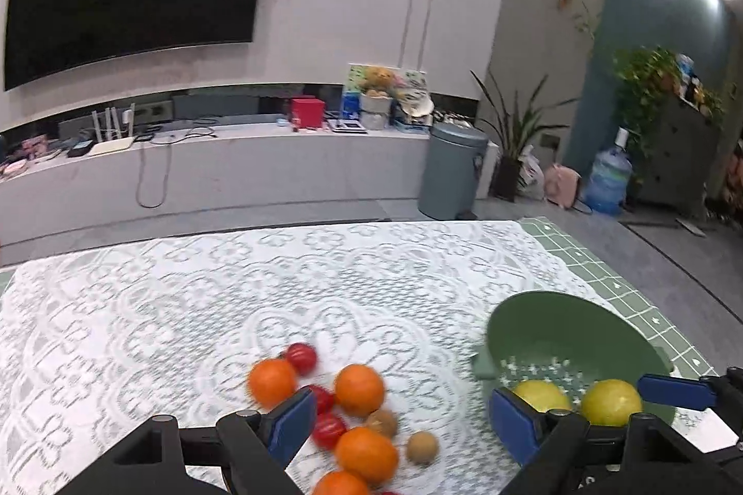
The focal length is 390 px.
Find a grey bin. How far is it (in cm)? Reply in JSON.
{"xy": [456, 155], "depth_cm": 149.3}
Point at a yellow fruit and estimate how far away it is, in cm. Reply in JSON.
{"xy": [608, 402], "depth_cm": 30.6}
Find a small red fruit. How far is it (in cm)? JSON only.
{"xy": [329, 428], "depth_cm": 28.4}
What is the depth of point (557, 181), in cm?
208.0
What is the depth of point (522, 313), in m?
0.38
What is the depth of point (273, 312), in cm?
41.5
